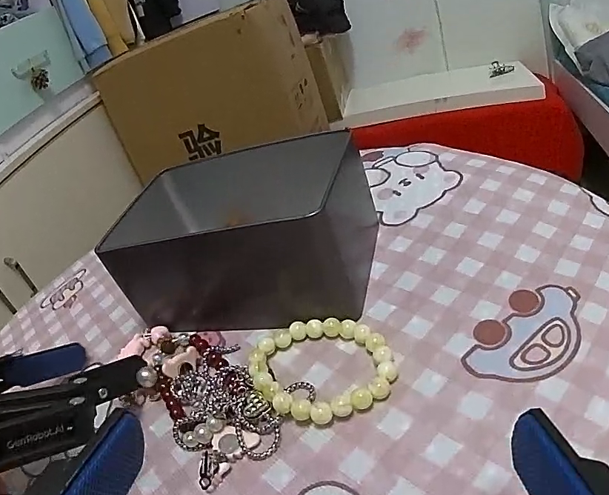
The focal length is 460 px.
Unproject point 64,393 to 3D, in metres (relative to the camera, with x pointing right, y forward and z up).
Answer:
(-0.107, 0.175, -0.062)

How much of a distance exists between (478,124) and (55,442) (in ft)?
4.35

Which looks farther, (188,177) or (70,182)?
(70,182)

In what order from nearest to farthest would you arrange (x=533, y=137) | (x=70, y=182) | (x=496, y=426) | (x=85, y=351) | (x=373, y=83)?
1. (x=496, y=426)
2. (x=85, y=351)
3. (x=70, y=182)
4. (x=533, y=137)
5. (x=373, y=83)

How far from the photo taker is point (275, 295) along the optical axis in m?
0.23

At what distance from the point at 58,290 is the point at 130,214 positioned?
160 mm

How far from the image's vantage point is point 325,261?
20.9cm

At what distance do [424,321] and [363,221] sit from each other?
6.8 centimetres

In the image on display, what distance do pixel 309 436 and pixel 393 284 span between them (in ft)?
0.32

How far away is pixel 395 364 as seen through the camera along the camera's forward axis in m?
0.20

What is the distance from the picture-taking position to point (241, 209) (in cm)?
31.8

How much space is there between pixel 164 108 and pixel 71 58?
1.177ft

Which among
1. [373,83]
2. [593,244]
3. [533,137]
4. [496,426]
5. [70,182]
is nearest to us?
[496,426]

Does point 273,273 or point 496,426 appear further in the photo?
point 273,273

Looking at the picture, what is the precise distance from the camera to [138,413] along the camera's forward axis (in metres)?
0.23

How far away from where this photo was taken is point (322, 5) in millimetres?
1230

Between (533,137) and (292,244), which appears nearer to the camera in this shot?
(292,244)

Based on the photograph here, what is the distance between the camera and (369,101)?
142.0 cm

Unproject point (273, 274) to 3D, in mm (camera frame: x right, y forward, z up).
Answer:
(-15, 221, -13)

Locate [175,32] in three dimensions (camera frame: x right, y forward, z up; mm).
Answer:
(-300, 958, 502)

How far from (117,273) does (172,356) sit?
0.06m

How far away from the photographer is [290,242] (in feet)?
0.67

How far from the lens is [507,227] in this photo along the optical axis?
248 millimetres
